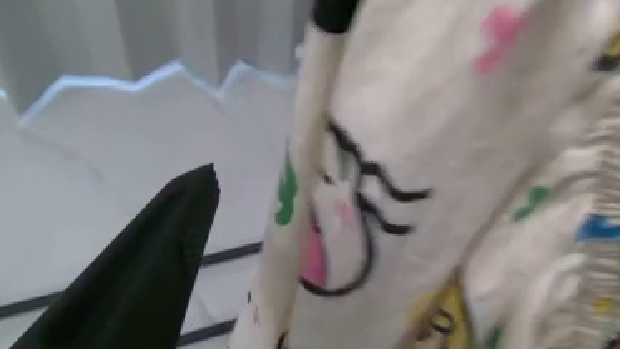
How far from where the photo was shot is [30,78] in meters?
1.236

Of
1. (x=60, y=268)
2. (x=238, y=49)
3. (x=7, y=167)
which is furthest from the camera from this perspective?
(x=238, y=49)

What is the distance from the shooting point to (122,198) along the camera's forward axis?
3.682 feet

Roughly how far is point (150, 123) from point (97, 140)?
0.115m

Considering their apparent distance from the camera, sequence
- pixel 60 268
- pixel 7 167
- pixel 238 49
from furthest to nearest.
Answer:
pixel 238 49 → pixel 7 167 → pixel 60 268

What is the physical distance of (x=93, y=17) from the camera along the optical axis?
1216mm

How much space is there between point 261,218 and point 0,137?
1.866 ft

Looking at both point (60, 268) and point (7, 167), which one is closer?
point (60, 268)

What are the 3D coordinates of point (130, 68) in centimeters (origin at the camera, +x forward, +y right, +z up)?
(131.0, -40.4, 24.0)

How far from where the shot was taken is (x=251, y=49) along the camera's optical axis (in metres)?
1.388

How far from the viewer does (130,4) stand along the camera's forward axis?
47.65 inches

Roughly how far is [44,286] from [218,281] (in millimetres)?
288

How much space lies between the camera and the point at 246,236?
3.553 feet

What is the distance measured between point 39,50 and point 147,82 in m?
0.226

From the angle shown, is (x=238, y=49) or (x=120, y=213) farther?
(x=238, y=49)

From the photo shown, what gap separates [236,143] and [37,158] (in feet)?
1.302

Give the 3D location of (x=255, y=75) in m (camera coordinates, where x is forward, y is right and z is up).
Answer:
(1.420, -0.133, 0.250)

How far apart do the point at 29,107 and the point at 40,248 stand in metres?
0.377

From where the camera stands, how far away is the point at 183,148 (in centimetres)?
123.2

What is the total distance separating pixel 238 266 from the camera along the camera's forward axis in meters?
1.030

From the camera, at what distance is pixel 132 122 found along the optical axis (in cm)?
127.0

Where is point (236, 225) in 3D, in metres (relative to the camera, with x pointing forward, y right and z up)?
(1.100, -0.140, -0.103)
